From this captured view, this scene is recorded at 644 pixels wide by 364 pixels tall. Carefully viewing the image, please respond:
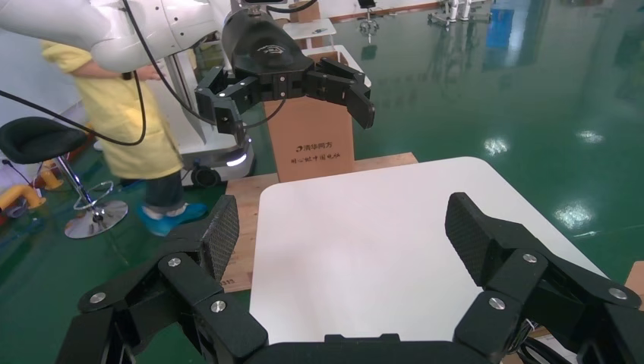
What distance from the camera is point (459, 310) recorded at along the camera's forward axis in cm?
50.4

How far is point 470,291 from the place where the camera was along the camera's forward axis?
529 mm

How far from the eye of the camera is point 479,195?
0.713 meters

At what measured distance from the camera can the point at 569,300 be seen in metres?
0.095
